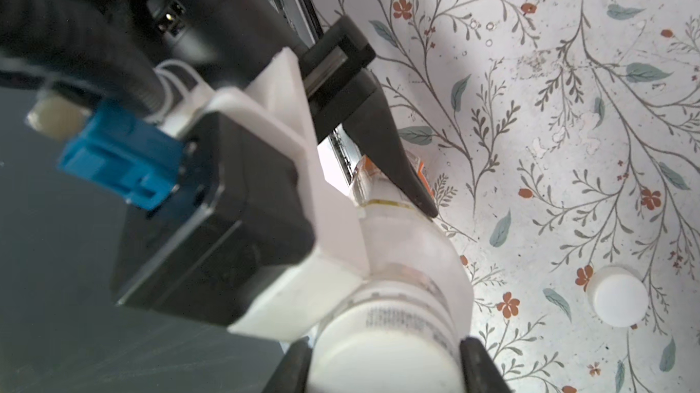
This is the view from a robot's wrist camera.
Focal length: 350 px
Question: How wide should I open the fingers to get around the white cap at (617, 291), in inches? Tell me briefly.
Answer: About 1.5 in across.

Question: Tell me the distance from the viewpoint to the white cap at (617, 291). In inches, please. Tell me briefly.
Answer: 10.1 in from the camera.

